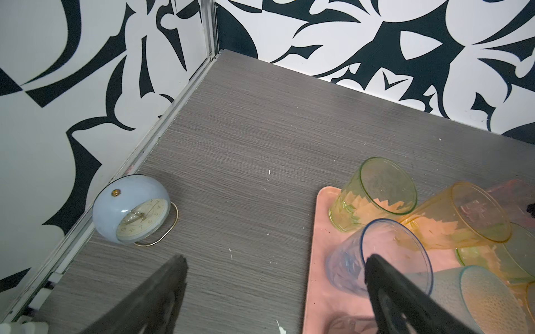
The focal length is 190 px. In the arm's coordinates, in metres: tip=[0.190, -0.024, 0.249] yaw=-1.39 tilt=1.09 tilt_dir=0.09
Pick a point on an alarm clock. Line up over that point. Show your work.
Alarm clock: at (132, 204)
Where the gripper would land: (245, 291)
Offset right in the picture ~ -0.157 m
Offset up in the picture ~ 0.085 m
Picture right, in the arm's axes = (cos(yaw), sin(yaw)) = (cos(-1.39), sin(-1.39)) = (0.180, -0.984)
Picture up, in the arm's axes = (-sin(yaw), cos(yaw)) = (0.984, 0.180)
Move = offset right * picture right + offset up * picture up = -0.157 * (0.180, -0.984) + 0.085 * (0.984, 0.180) = (0.055, 0.170) m
Target = tip + move = (0.190, -0.024) + (0.055, 0.170) = (0.245, 0.146) m
Distance to move = sqrt(0.055**2 + 0.170**2) = 0.179 m
Lined up to begin with (within 0.02 m)? 0.179 >= 0.02, so no
